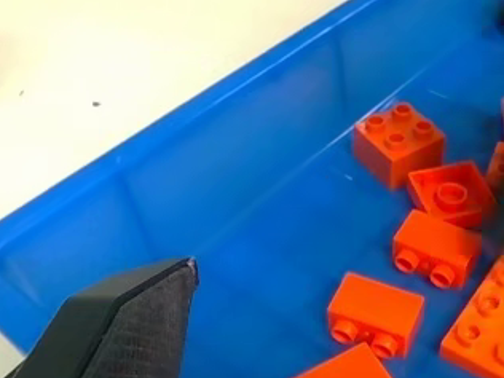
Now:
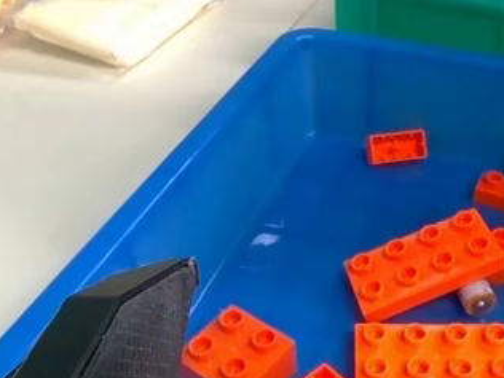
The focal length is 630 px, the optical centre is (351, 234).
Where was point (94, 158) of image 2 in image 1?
out of view
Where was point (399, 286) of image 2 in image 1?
out of view
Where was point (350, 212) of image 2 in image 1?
out of view
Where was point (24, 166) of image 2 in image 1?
out of view
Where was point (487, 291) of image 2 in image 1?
out of view
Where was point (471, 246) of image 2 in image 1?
out of view
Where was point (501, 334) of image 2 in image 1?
out of view
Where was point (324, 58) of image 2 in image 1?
out of view
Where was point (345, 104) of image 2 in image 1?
out of view
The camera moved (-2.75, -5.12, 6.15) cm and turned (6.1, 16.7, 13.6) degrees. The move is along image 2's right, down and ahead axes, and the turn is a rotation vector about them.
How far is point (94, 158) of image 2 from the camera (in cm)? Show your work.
Match in image 1: out of view, so can't triangulate
Estimated depth ≈ 34.0 cm
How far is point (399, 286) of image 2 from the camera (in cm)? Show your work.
Match in image 1: out of view, so can't triangulate
Estimated depth ≈ 24.9 cm
